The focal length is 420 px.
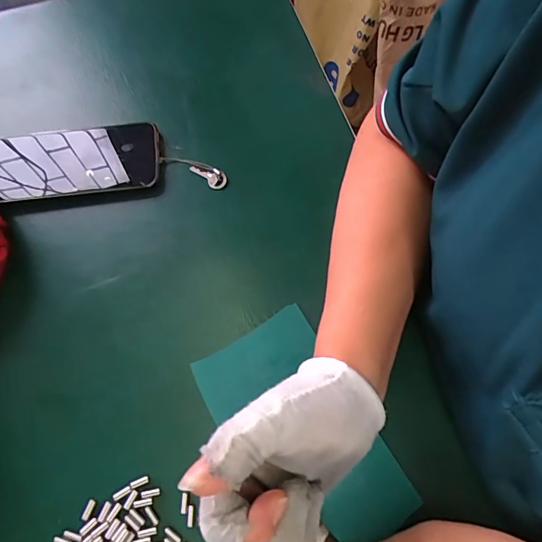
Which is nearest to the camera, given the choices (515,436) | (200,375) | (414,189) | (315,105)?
(515,436)

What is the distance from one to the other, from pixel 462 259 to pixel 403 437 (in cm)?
16.4

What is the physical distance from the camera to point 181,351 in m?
0.342

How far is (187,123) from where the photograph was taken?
419 mm

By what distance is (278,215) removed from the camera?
38.6 centimetres

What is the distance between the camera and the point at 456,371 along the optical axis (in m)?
0.264

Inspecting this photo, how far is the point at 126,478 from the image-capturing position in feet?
1.011

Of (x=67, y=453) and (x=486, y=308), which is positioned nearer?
(x=486, y=308)

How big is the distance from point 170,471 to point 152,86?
367 millimetres

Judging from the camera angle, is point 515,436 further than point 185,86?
No

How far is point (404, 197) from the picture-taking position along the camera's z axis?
0.296 meters

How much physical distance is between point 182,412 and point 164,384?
0.086ft

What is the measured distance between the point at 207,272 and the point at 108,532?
0.203 metres

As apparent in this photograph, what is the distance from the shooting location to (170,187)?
39.8 cm

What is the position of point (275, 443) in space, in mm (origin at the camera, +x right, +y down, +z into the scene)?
(2, 83, 204)

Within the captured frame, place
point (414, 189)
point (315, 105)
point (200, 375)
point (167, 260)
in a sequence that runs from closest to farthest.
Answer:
point (414, 189) → point (200, 375) → point (167, 260) → point (315, 105)

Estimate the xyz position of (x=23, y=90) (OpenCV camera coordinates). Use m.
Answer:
(-0.256, -0.187, 0.438)

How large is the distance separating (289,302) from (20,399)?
0.746 feet

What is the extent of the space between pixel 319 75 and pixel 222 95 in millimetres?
106

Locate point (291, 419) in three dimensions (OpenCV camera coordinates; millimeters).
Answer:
(10, 74, 209)

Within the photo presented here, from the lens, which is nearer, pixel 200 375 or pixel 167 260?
pixel 200 375

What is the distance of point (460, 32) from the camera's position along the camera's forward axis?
0.232m

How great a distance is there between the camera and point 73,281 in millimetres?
367
